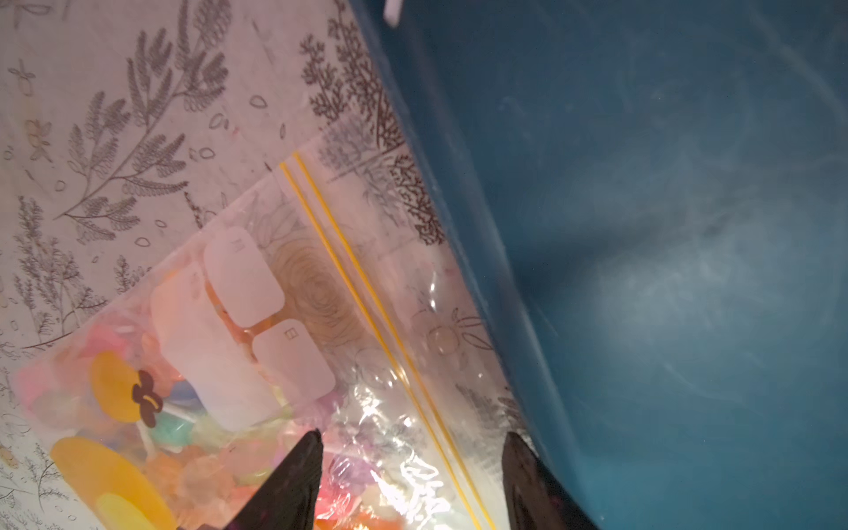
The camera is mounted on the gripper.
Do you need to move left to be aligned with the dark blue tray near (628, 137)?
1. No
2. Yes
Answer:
1
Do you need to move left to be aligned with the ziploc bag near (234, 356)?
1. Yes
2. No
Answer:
1
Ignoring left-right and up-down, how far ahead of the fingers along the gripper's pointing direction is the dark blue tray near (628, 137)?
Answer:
6 mm
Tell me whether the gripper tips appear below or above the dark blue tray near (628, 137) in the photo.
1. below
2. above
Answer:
1
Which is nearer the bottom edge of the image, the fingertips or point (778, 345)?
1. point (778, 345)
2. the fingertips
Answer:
2
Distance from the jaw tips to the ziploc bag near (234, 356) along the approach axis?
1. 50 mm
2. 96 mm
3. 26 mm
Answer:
3
